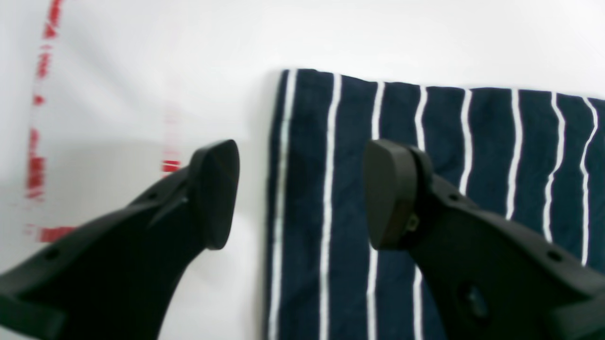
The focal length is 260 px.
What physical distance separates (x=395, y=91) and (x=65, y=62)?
0.208 m

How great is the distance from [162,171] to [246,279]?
0.080m

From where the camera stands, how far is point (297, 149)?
153 millimetres

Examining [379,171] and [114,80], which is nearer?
[379,171]

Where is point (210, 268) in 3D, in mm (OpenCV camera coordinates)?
(-55, 54, 144)

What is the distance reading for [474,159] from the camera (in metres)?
0.156

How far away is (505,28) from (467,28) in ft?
0.088

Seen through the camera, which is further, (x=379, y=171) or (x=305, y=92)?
(x=305, y=92)

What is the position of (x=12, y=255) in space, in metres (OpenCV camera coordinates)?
(-0.168, 0.047, 0.142)

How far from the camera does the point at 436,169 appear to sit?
0.155 meters

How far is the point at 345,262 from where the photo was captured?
14.6 cm

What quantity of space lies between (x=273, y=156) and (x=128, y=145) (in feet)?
0.284

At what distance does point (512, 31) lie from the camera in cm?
16.8

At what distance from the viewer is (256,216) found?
148 mm

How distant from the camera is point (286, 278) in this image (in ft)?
0.471

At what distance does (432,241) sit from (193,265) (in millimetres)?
125

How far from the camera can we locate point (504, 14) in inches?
6.68

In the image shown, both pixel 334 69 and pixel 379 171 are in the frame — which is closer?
pixel 379 171

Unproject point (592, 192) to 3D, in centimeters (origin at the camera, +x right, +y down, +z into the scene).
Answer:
(17.8, 1.3, 15.7)

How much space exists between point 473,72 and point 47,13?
0.280m

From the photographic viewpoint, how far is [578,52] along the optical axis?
0.550 ft
